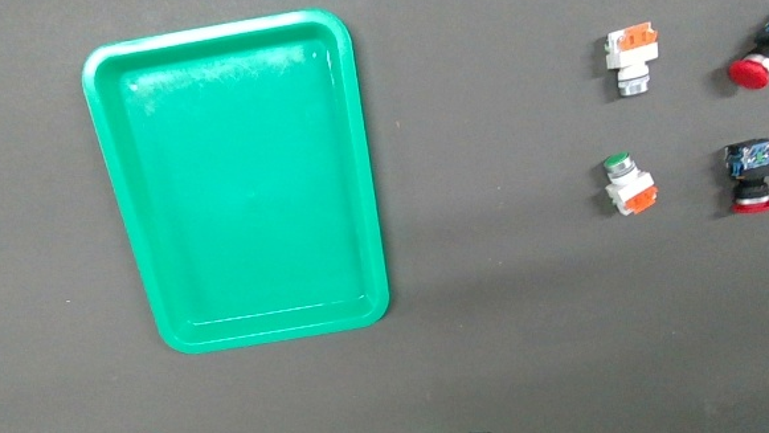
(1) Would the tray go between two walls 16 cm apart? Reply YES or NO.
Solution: NO
